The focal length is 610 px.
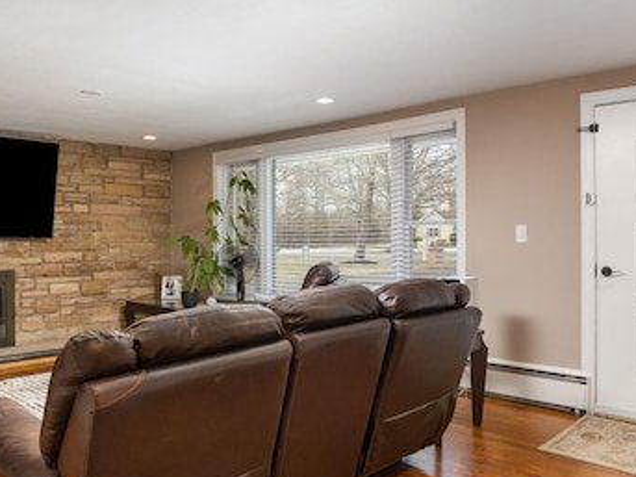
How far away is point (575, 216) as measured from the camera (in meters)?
3.96

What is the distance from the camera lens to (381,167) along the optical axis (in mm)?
5191

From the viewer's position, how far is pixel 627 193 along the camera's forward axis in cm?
375

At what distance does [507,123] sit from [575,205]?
2.47 feet

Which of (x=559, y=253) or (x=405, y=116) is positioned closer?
(x=559, y=253)

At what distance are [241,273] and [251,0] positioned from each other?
386cm

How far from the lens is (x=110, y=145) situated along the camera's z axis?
21.7 ft

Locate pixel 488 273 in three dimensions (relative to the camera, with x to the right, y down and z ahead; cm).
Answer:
(123, 26, 437)

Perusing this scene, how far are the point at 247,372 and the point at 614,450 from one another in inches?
93.1

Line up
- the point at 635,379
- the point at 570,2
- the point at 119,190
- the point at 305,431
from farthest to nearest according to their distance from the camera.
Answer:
the point at 119,190
the point at 635,379
the point at 570,2
the point at 305,431

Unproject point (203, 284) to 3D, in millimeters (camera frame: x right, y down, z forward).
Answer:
(-1212, 500, 6428)

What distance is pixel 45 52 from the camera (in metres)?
3.41

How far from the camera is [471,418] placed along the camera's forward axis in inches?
149

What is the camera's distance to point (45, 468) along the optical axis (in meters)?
1.70

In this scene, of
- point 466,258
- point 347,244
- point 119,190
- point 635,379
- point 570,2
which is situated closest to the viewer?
point 570,2

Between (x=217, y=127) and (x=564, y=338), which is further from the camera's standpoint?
(x=217, y=127)

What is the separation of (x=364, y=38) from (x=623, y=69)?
1727 millimetres

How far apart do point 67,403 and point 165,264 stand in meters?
5.62

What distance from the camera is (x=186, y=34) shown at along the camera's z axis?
10.3ft

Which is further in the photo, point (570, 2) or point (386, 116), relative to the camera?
point (386, 116)

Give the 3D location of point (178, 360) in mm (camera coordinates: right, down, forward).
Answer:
(-400, 355, 1739)

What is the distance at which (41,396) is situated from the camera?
440 cm

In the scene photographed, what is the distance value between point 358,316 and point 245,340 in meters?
0.58
